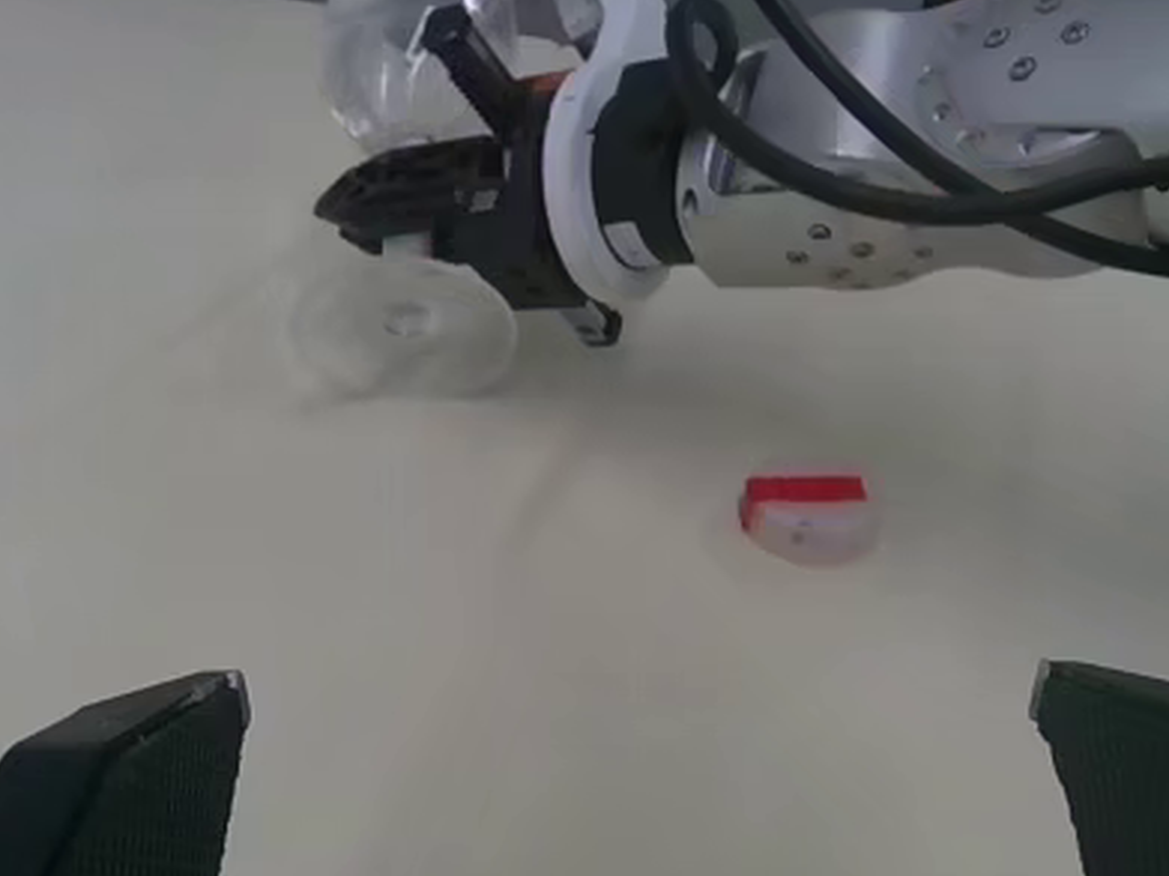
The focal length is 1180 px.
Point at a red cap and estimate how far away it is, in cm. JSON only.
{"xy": [808, 512], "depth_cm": 33.9}
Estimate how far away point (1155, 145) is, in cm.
24.0
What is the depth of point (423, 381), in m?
0.389
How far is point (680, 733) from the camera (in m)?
0.277
